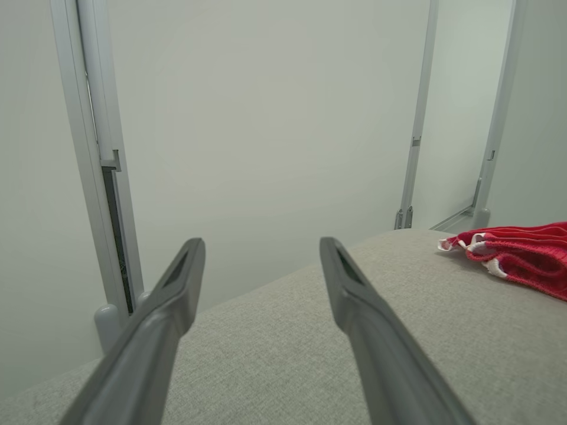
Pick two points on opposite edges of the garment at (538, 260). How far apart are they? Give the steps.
True span ≈ 7.4 cm
Edge pixels: (529, 287), (551, 223)
Span in the image = √((551 - 529)² + (287 - 223)²) = 68 px
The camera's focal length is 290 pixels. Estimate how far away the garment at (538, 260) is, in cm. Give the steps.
Depth = focal length · true span / span in the image = 290 · 7.4 / 68 = 31.6 cm
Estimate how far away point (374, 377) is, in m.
0.063
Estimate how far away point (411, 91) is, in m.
0.970
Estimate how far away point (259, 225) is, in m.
0.697
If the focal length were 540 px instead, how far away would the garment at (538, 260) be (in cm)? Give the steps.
Depth = focal length · true span / span in the image = 540 · 7.4 / 68 = 58.8 cm
